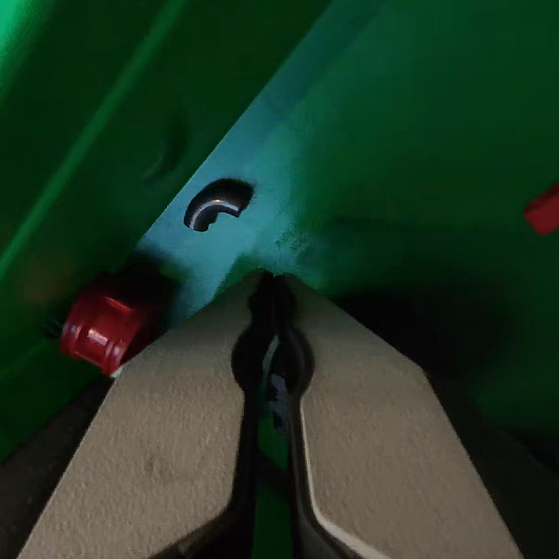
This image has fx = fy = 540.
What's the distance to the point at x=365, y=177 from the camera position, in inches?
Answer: 6.3 inches
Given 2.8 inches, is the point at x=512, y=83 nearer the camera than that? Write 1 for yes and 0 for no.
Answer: 0
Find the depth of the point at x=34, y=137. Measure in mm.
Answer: 81 millimetres
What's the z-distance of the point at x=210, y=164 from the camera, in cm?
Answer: 16.7 centimetres
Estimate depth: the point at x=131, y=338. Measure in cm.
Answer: 16.5 centimetres
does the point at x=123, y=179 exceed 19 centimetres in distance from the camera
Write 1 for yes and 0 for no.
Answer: 0
